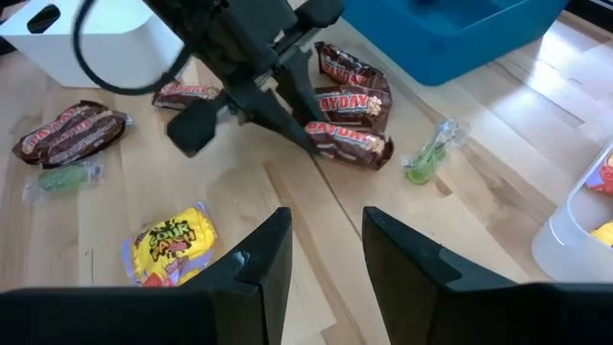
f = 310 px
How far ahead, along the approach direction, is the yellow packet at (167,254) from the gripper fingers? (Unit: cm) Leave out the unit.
10.3
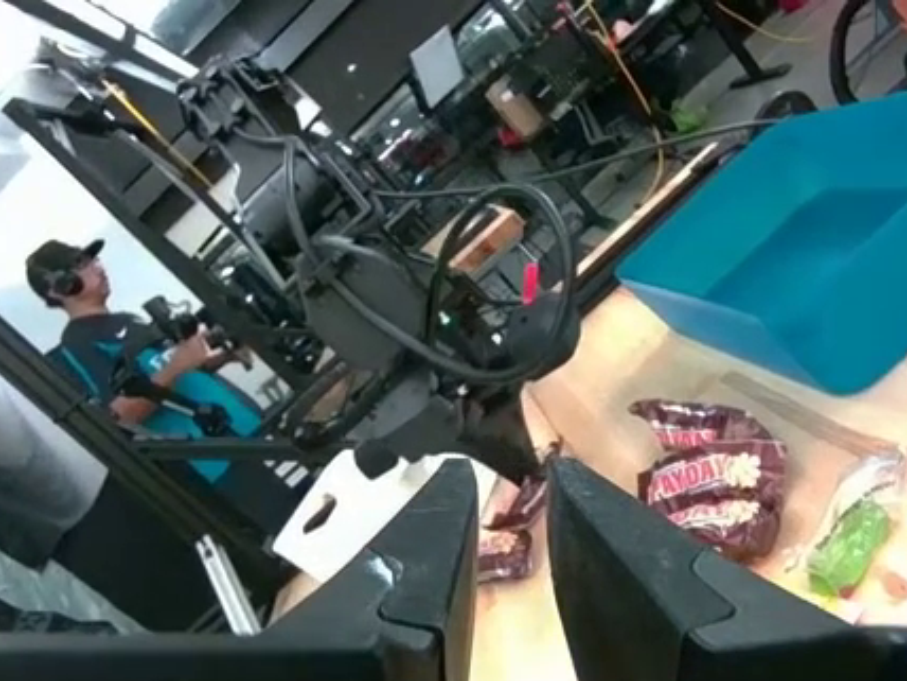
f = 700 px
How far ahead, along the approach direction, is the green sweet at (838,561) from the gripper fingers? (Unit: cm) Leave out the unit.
14.6
